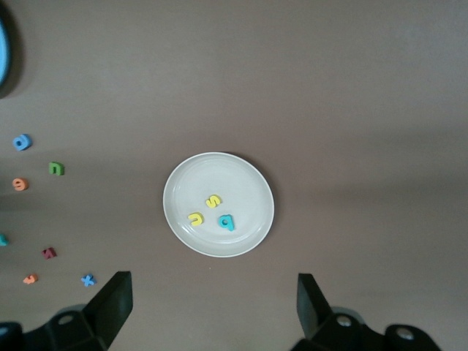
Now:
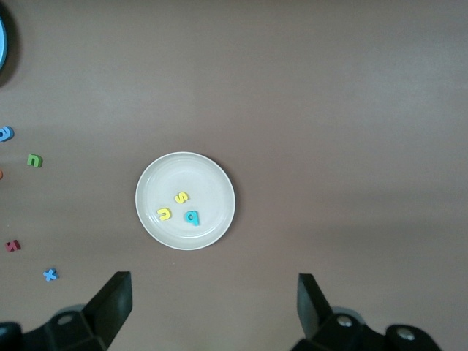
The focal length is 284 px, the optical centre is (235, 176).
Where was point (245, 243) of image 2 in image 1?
[287, 247]
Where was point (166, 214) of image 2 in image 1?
[198, 219]
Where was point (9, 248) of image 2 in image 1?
[46, 255]
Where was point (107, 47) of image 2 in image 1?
[114, 35]
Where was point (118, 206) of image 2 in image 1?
[147, 212]
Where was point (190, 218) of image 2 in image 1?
[224, 223]
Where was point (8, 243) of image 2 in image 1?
[44, 251]
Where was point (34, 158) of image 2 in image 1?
[55, 166]
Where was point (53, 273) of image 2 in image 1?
[91, 279]
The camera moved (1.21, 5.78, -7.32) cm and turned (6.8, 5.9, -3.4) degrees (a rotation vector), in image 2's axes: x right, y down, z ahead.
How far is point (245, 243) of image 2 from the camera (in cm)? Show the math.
Same point in image 1: (287, 247)
Lens distortion: small
Without the rotation = (287, 247) rotated by (-6.8, -5.9, 3.4) degrees = (253, 285)
Shift in y = 285 - 243 = 42 px
Pixels from centre = 285 - 176 = 109 px
Depth = (focal length · move down - pixels from centre · move ahead) / shift = (284 · 5.78 - 109 · (-7.32)) / 42 = (1641.52 - (-797.88)) / 42 = 2439.4 / 42 = 58.1 cm
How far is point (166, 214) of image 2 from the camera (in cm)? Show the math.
Same point in image 1: (198, 219)
Lens distortion: small
Without the rotation = (198, 219) rotated by (-6.8, -5.9, 3.4) degrees = (163, 252)
Shift in y = 252 - 214 = 38 px
Pixels from centre = 252 - 176 = 76 px
Depth = (focal length · move down - pixels from centre · move ahead) / shift = (284 · 5.78 - 76 · (-7.32)) / 38 = (1641.52 - (-556.32)) / 38 = 2197.84 / 38 = 57.8 cm
